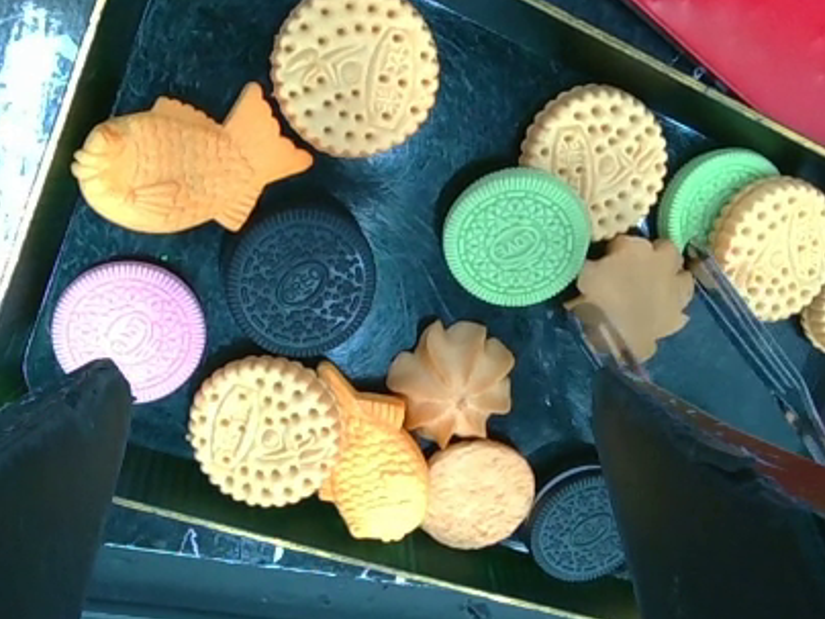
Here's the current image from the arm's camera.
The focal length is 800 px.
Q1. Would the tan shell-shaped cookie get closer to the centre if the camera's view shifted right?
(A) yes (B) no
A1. A

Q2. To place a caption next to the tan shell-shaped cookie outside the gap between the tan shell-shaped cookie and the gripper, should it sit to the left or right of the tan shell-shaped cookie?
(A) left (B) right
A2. B

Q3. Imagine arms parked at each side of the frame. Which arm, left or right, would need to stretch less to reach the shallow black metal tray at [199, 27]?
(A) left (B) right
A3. A

